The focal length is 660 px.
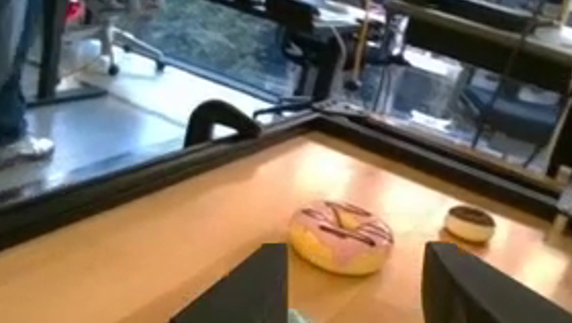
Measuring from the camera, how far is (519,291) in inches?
3.32

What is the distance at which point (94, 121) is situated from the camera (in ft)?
10.752

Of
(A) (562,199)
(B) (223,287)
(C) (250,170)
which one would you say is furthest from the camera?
(A) (562,199)

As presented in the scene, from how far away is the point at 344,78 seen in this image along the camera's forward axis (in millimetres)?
2480

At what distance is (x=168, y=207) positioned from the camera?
545 millimetres

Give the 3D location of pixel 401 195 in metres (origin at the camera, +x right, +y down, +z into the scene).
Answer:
(0.123, 0.036, 0.700)

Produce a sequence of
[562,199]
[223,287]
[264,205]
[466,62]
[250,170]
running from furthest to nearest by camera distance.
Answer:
[466,62] > [562,199] > [250,170] > [264,205] > [223,287]

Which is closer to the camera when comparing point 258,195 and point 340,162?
point 258,195

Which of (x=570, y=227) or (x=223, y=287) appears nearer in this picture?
(x=223, y=287)

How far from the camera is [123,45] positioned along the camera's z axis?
13.281 feet

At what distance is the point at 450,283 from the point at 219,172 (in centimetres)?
55.4

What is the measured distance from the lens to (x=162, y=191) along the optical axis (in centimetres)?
56.8

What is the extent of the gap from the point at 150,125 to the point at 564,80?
2628 mm

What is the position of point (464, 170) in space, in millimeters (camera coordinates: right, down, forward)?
(211, 11, 775)

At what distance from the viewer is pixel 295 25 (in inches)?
85.78

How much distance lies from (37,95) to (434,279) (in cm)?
350.0

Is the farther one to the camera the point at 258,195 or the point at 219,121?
the point at 219,121

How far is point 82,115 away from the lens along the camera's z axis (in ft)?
10.821

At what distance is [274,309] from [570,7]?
148.4cm

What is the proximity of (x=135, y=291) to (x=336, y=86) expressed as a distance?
2.079 metres

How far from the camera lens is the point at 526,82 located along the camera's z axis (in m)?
1.056

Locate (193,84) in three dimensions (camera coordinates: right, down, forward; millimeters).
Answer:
(-567, -470, 4067)
